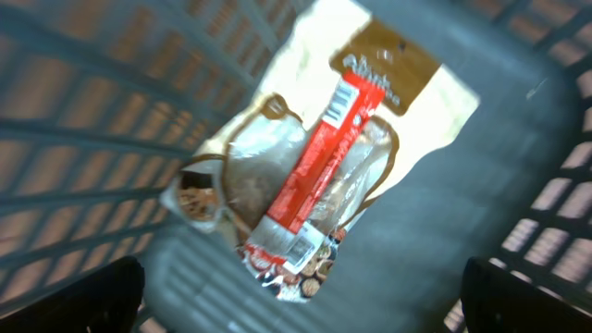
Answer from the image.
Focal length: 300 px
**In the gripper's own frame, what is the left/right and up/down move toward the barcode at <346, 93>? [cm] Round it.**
Right: 4 cm, up: 2 cm.

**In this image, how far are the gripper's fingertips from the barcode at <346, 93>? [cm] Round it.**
16 cm.

